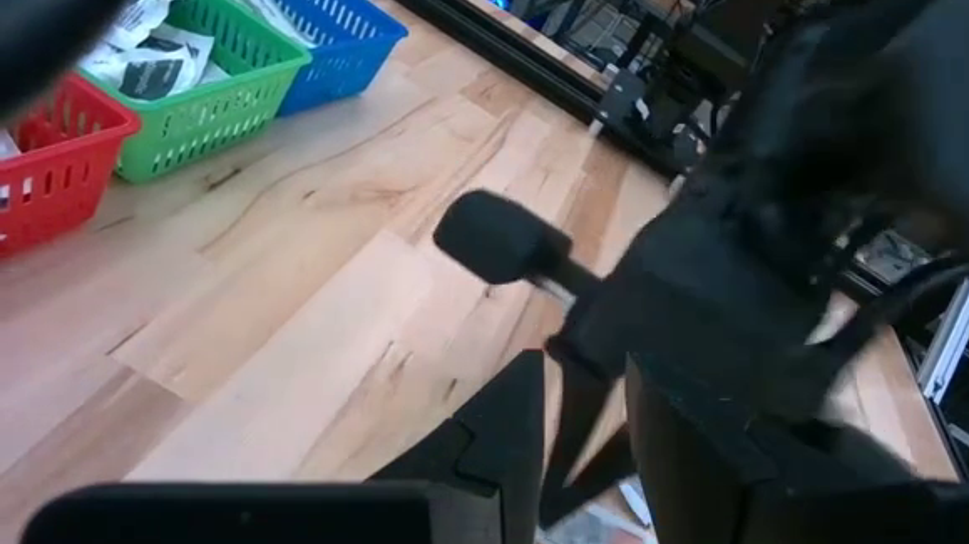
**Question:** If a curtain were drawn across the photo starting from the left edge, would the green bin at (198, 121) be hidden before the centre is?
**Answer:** yes

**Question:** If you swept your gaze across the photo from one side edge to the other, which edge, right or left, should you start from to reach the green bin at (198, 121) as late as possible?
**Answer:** right

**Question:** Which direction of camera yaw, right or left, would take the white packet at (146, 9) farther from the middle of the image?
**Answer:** right

